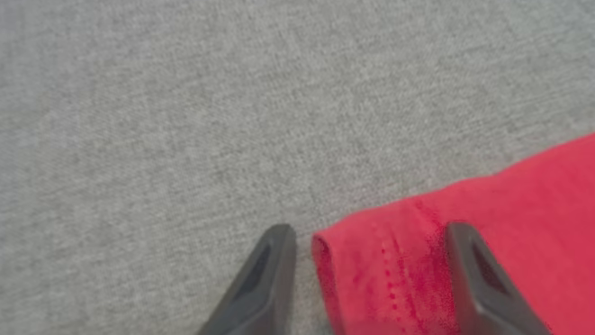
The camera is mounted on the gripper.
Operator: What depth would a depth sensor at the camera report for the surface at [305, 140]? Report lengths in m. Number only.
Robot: 0.109
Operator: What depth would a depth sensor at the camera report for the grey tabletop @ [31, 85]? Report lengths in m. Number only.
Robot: 0.126
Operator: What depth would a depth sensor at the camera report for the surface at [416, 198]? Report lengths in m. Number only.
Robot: 0.099
